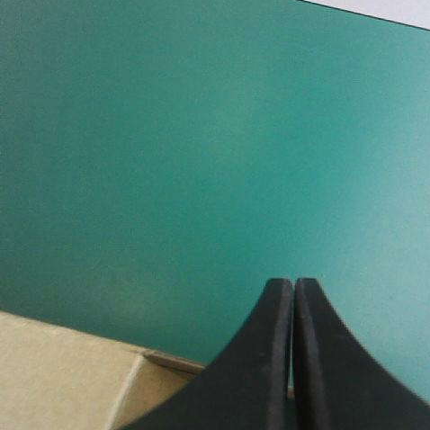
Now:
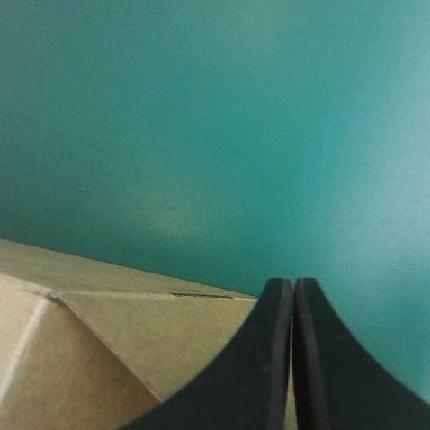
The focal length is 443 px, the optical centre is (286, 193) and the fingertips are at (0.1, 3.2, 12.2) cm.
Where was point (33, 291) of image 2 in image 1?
[131, 350]
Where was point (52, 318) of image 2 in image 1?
[144, 371]
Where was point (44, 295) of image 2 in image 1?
[140, 353]
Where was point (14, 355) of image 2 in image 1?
[117, 400]
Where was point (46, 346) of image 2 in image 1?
[138, 394]
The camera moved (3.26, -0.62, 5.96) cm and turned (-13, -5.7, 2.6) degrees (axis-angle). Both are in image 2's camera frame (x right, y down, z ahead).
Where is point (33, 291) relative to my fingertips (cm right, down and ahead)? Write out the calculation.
Same point in image 1: (131, 350)
Lens distortion: small
With the camera's turn undone = (131, 350) rotated by (13, 5.7, -2.6) degrees = (190, 246)
Parallax in x = 190 - 33 = 157 px
Pixels from centre = 190 - 286 = -96 px
Depth = (focal length · move right - pixels from centre · move ahead) / parallax = (443 · 3.26 - (-96) · 5.96) / 157 = (1444.18 - (-572.16)) / 157 = 2016.34 / 157 = 12.8 cm
Right of the camera = (x - centre x) · depth / focal length = (33 - 286) · 12.8 / 443 = -7.3 cm
Down from the camera = (y - centre y) · depth / focal length = (291 - 193) · 12.8 / 443 = 2.8 cm
From the fingertips = (right, down, depth) - fingertips = (-7.3, 2.8, 12.8) - (0.1, 3.2, 12.2) = (-7.4, -0.4, 0.6) cm
Between the fingers? no
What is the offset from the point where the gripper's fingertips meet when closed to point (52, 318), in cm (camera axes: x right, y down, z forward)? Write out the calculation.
Same point in image 1: (144, 371)
Lens distortion: small
With the camera's turn undone = (144, 371) rotated by (13, 5.7, -2.6) degrees = (204, 264)
Parallax in x = 204 - 52 = 152 px
Pixels from centre = 204 - 286 = -82 px
Depth = (focal length · move right - pixels from centre · move ahead) / parallax = (443 · 3.26 - (-82) · 5.96) / 152 = (1444.18 - (-488.72)) / 152 = 1932.9 / 152 = 12.7 cm
Right of the camera = (x - centre x) · depth / focal length = (52 - 286) · 12.7 / 443 = -6.7 cm
Down from the camera = (y - centre y) · depth / focal length = (318 - 193) · 12.7 / 443 = 3.6 cm
From the fingertips = (right, down, depth) - fingertips = (-6.7, 3.6, 12.7) - (0.1, 3.2, 12.2) = (-6.8, 0.4, 0.5) cm
Between the fingers? no
